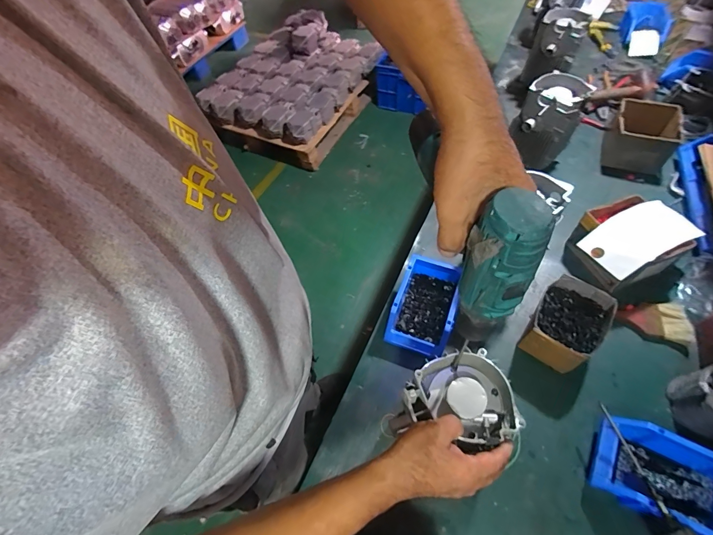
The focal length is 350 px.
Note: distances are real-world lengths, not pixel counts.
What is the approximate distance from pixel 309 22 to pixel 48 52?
259.3 cm

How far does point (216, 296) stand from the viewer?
0.797 ft

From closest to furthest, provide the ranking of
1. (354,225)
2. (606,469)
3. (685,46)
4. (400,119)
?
(606,469) < (685,46) < (354,225) < (400,119)

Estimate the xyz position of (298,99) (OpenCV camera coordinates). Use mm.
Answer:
(-337, -974, 2034)

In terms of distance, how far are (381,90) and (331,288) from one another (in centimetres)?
138.1

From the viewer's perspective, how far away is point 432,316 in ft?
2.319

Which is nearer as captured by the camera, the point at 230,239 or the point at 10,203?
the point at 10,203

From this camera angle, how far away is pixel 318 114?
6.404ft

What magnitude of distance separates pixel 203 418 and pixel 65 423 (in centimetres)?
8.2

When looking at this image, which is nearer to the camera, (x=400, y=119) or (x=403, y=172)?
(x=403, y=172)

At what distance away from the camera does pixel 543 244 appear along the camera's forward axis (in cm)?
23.5

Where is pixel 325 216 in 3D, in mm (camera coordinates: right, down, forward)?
(-164, -266, 1836)

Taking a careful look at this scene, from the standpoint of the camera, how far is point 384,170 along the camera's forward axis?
6.530 feet

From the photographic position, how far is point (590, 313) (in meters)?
0.654

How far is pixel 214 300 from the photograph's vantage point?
0.805ft

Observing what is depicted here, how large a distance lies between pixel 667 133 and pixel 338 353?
1.204m

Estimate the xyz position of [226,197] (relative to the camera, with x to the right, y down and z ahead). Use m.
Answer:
(-0.089, -0.047, 0.238)

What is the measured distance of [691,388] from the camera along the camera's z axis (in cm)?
57.7

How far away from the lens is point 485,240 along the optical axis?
248mm

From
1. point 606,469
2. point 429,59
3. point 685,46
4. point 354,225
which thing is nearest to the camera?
point 429,59

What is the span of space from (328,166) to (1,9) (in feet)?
6.477

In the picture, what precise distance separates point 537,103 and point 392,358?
25.14 inches

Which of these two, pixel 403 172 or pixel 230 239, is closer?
pixel 230 239
